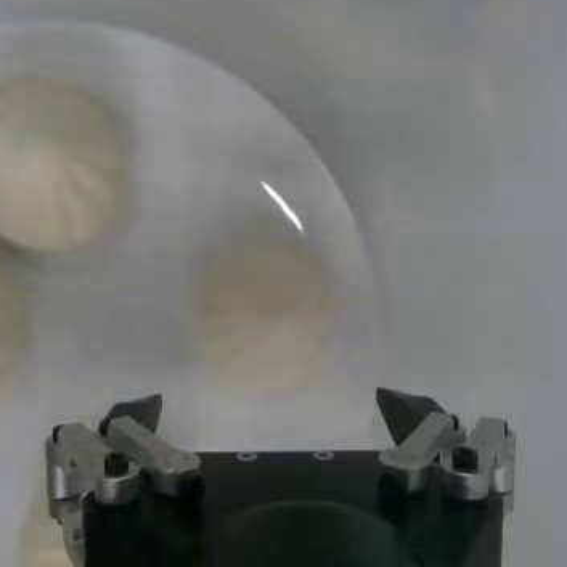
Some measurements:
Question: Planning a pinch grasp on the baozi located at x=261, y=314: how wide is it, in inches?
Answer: 3.1

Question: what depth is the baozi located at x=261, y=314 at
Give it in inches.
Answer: 12.1

